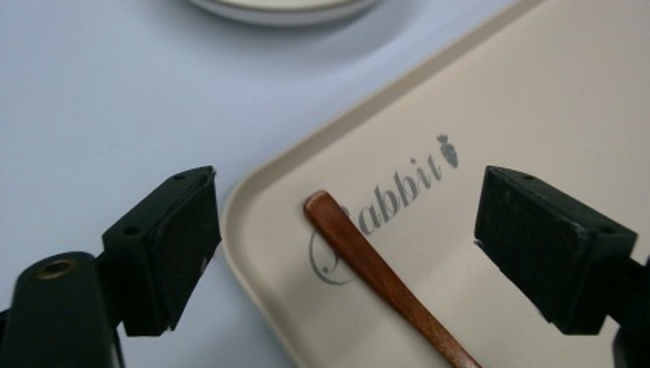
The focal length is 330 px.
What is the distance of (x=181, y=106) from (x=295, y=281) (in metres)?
0.113

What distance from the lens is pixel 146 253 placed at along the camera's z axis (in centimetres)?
6.7

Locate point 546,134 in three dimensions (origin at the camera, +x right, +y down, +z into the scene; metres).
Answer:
(0.129, -0.029, 0.193)

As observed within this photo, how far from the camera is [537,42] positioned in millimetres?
216

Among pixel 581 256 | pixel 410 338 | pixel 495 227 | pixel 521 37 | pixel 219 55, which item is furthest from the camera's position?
pixel 521 37

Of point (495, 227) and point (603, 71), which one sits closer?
point (495, 227)

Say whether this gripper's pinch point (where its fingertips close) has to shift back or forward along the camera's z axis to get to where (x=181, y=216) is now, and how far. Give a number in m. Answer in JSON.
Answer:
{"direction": "back", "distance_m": 0.033}

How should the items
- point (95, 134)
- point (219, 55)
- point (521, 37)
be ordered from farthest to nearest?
point (521, 37) → point (219, 55) → point (95, 134)

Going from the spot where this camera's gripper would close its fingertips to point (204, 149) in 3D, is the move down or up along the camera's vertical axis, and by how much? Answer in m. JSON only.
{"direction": "up", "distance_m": 0.020}

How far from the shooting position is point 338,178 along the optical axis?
0.173 m

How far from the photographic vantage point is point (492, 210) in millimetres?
93

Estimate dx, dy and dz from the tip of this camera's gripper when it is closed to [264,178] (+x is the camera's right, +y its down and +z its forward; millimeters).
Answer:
(-40, -5, 52)

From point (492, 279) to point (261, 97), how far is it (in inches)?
6.08

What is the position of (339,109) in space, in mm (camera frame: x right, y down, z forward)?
(8, -42, 190)

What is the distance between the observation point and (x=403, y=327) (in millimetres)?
151

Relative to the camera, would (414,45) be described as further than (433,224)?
Yes

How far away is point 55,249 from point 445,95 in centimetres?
21.6

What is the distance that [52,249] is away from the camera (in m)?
0.152

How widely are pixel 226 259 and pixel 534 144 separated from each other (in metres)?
0.179

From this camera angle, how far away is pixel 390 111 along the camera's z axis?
0.621ft

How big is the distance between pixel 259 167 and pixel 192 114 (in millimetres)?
56

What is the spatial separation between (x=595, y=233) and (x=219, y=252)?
0.140 metres

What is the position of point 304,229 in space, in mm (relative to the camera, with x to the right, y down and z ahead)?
(-10, 22, 163)

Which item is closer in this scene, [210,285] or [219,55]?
[210,285]

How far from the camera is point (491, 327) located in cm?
15.4

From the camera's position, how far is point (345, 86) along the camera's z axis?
0.196 meters

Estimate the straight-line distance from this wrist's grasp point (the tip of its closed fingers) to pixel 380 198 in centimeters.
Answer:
6.3
